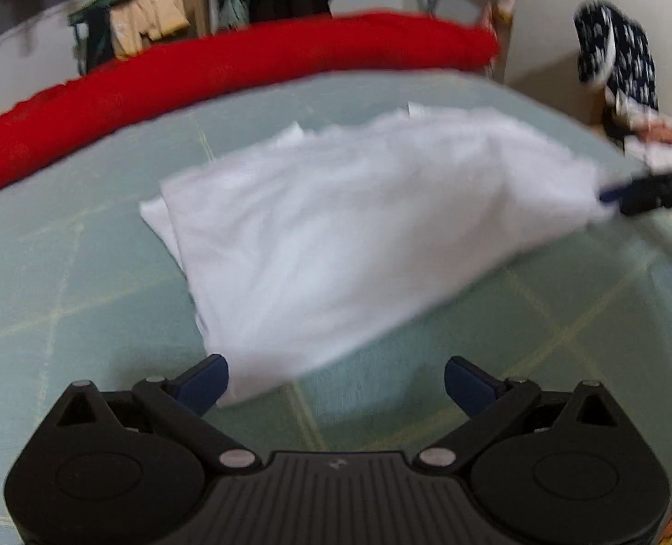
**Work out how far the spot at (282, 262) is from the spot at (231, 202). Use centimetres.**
9

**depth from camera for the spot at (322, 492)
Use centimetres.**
5

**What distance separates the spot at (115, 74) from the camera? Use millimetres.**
452

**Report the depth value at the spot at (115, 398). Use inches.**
3

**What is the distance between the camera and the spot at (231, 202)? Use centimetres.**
26

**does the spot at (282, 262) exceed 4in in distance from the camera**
yes

